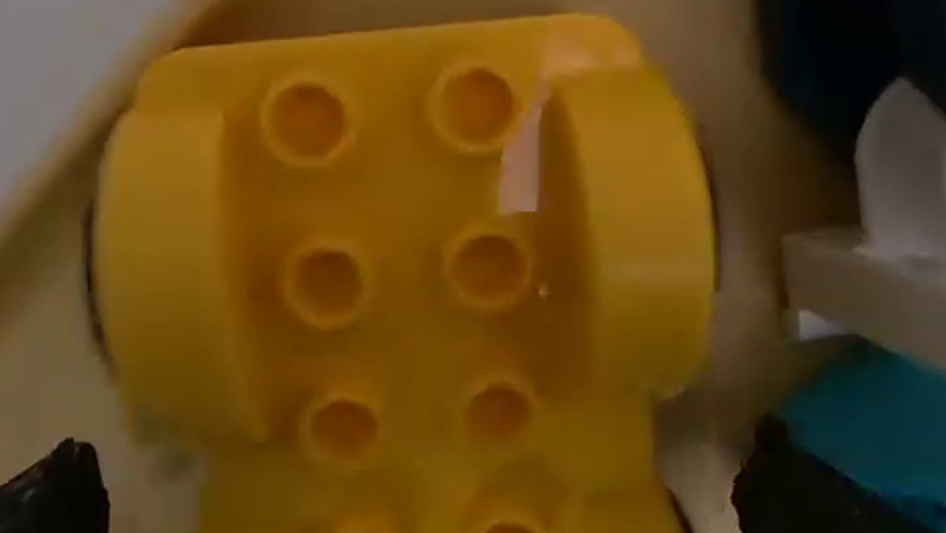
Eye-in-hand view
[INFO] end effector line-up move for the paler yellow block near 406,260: 0.00 m left / 0.03 m up
